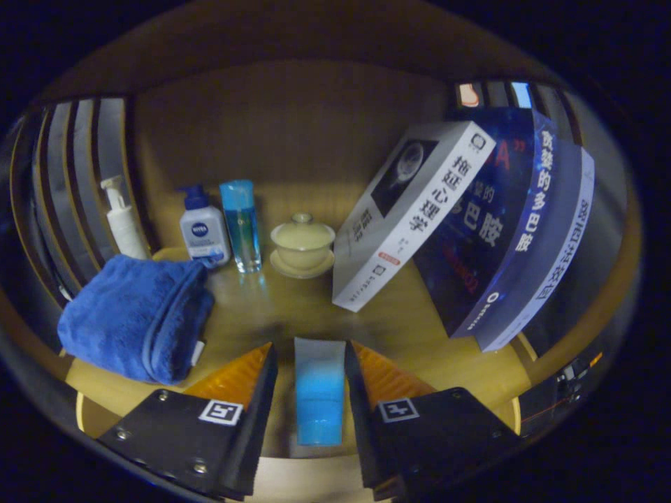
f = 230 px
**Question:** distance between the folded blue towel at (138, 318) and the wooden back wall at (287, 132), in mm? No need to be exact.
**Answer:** 310

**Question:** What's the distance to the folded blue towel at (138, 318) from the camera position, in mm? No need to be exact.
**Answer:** 133

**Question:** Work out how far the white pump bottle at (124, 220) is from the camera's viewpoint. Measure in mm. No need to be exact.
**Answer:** 209

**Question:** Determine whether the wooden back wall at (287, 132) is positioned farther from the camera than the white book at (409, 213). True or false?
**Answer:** True

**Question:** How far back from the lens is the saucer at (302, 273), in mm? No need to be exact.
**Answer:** 283

